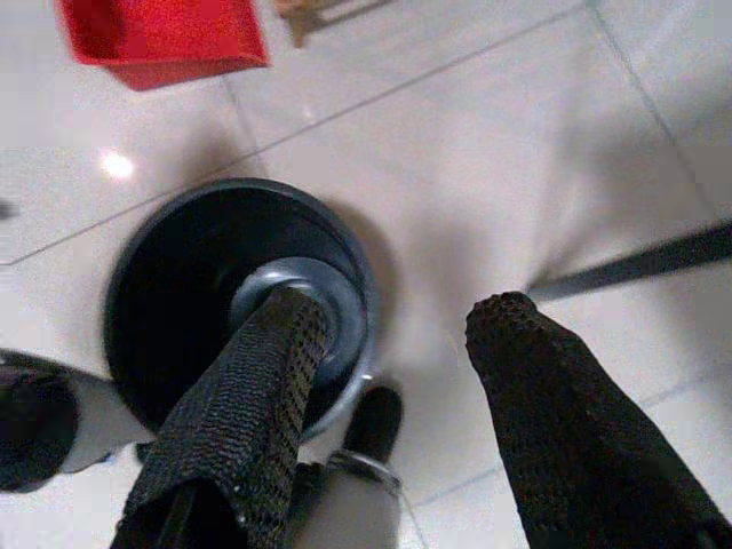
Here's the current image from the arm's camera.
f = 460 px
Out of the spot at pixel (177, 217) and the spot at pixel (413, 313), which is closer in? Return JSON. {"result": "spot at pixel (177, 217)"}
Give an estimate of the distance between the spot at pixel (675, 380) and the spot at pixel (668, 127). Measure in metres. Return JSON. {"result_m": 0.357}
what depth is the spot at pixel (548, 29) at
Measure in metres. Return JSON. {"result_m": 0.677}
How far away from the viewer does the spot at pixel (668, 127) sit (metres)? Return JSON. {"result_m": 0.658}
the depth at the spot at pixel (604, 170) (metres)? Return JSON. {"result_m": 0.657}
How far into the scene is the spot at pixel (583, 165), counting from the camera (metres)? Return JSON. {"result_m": 0.659}
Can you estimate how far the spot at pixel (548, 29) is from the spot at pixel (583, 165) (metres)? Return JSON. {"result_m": 0.210}
